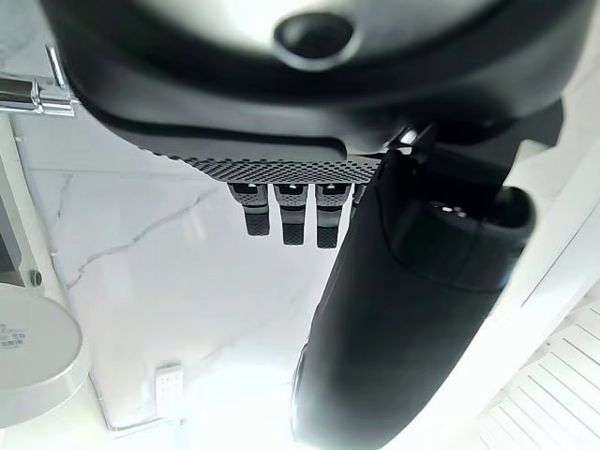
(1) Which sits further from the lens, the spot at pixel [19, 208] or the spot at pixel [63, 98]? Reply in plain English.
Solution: The spot at pixel [19, 208] sits farther back.
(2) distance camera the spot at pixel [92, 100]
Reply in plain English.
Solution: Close to 54 mm.
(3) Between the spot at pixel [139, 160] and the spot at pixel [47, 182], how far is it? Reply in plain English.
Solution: The distance is about 138 mm.
